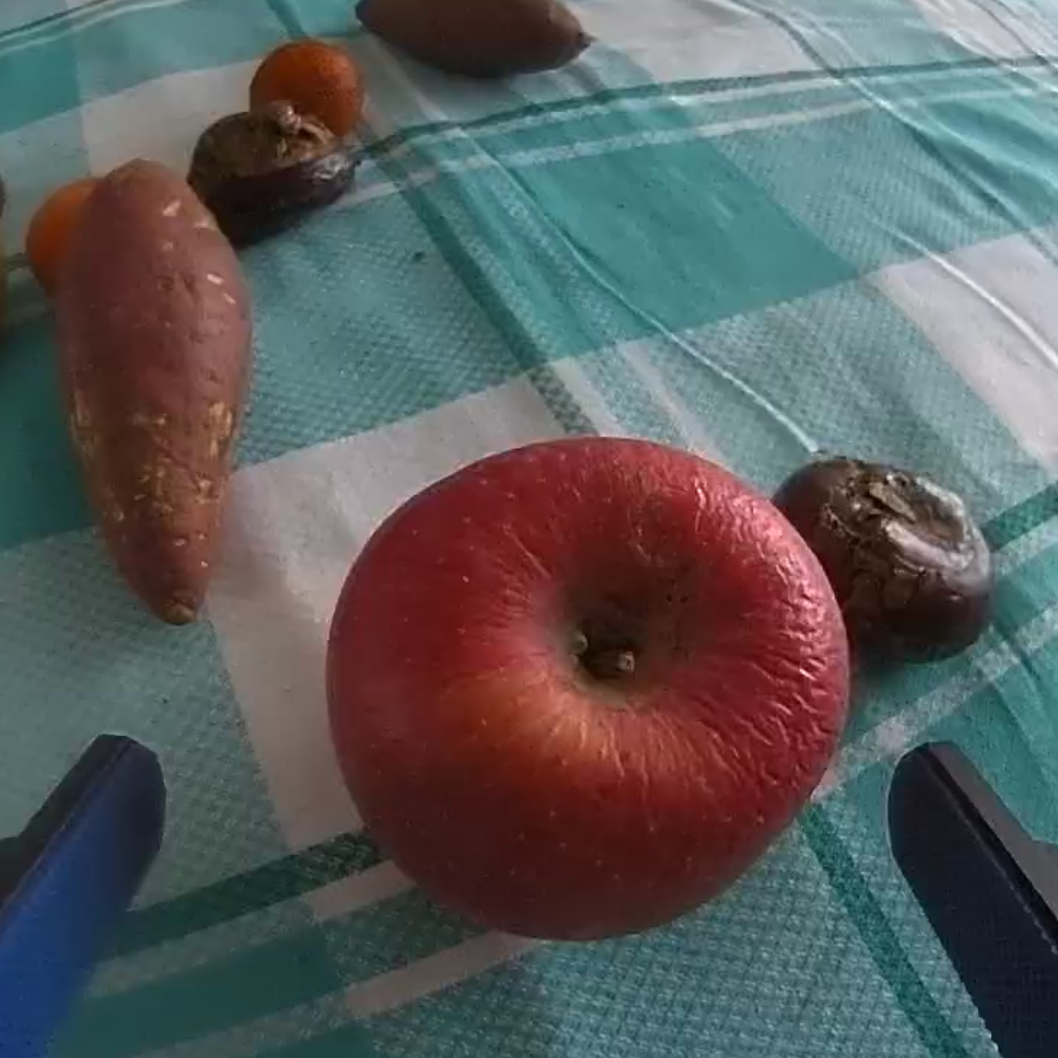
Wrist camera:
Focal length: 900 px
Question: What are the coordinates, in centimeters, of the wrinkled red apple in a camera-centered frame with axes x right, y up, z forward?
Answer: 0.7, -2.0, 10.2

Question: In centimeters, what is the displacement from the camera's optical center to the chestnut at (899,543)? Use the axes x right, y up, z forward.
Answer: 6.4, -0.9, 14.3

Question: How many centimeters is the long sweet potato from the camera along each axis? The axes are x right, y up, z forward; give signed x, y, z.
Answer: -6.8, 3.8, 15.2

